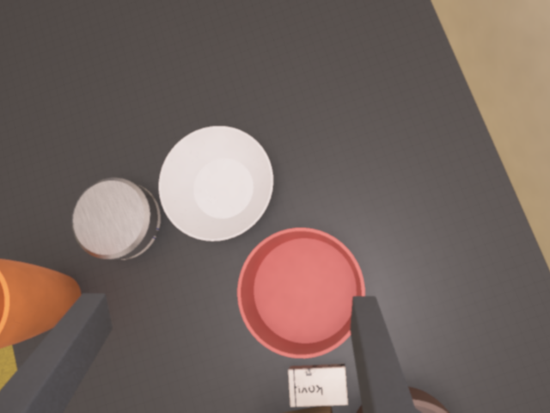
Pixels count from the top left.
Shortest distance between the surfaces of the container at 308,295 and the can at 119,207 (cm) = 11.1cm
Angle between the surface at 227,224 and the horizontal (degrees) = 49°
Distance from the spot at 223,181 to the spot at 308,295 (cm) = 15.3cm
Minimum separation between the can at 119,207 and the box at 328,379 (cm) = 19.5cm
